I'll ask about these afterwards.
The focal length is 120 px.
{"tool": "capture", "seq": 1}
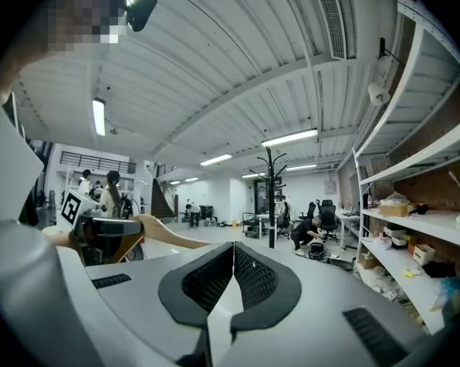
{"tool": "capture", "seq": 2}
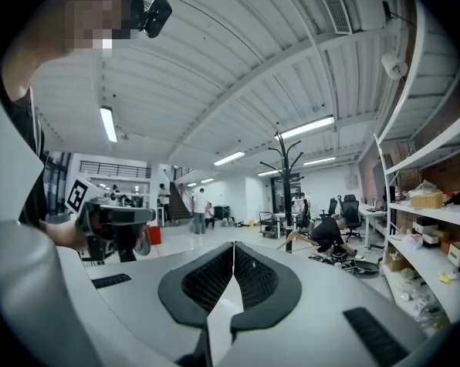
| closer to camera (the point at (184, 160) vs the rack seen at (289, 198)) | The rack seen at (289, 198) |
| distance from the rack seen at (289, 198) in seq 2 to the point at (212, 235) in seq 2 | 3.7 metres |
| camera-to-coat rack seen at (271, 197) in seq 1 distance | 1.0 metres |
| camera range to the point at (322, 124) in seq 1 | 2.1 metres |
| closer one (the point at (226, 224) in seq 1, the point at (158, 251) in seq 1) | The point at (158, 251) in seq 1 |
